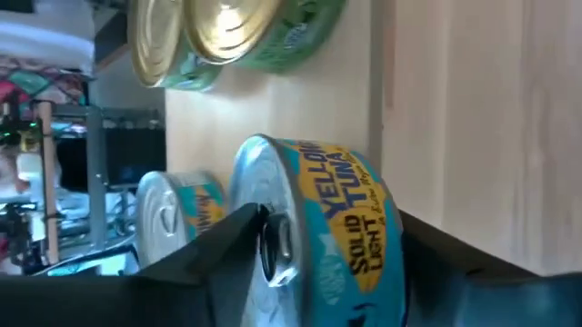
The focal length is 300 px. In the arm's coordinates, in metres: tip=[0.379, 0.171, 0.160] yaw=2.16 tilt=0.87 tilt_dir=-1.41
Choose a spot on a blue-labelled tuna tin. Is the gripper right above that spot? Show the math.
Blue-labelled tuna tin: at (314, 218)
Going straight down, the gripper lands at: (467, 186)
Error right in the image: about 0.024 m, after correcting for the viewing angle (in raw pixels, the point is left of the landing spot)
Error up in the image: about 0.007 m, after correcting for the viewing angle (in raw pixels, the point is below the landing spot)
Image right, in the arm's axes = (cos(yaw), sin(yaw)) = (cos(2.16), sin(2.16)) = (-0.556, 0.831)
Image up, in the arm's axes = (-sin(yaw), cos(yaw)) = (-0.831, -0.556)
Move = error right * image right + error up * image up = 0.024 * (-0.556, 0.831) + 0.007 * (-0.831, -0.556) = (-0.019, 0.016) m
Goal = tip + move = (0.379, 0.171) + (-0.019, 0.016) = (0.360, 0.187) m
Length of the move = sqrt((-0.019)^2 + 0.016^2) = 0.025 m
Lined up (within 0.02 m)? 0.025 >= 0.02, so no
